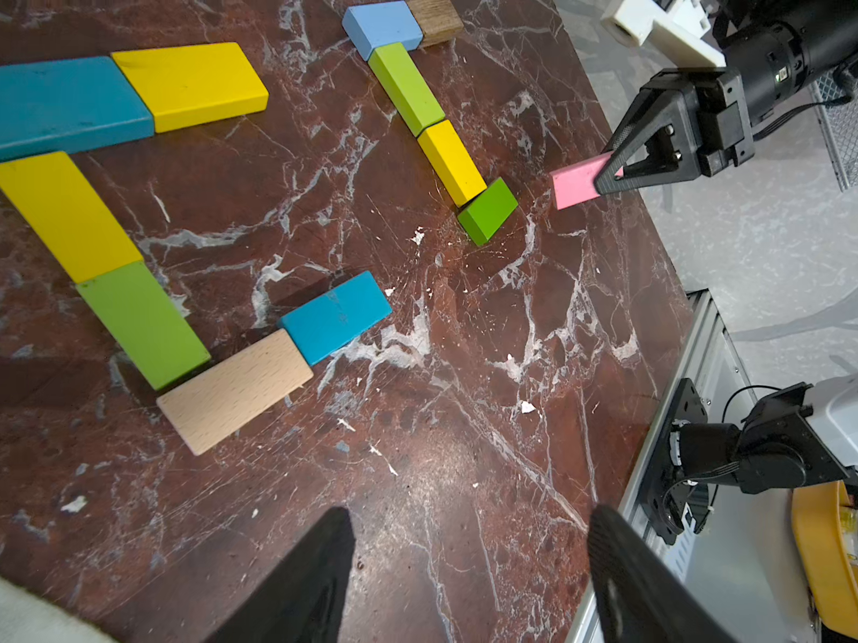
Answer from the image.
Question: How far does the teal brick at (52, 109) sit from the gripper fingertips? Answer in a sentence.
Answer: I'd put it at 23 cm.

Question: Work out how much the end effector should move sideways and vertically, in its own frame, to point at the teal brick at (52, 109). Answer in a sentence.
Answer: It's 18 cm left and 9 cm up.

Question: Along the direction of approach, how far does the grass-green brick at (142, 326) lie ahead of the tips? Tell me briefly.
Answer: Close to 8 cm.

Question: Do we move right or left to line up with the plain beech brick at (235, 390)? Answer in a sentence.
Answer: I'm going with left.

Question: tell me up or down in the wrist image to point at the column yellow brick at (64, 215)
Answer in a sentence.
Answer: Camera frame says up.

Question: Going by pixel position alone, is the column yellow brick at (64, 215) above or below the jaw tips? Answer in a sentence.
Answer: In the image, the column yellow brick at (64, 215) is above the jaw tips.

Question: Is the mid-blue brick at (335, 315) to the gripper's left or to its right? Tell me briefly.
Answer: Easy: left.

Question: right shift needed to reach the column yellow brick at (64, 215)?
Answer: no

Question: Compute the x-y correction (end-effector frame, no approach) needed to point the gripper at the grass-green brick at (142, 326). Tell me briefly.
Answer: Just 14 cm left and 1 cm up.

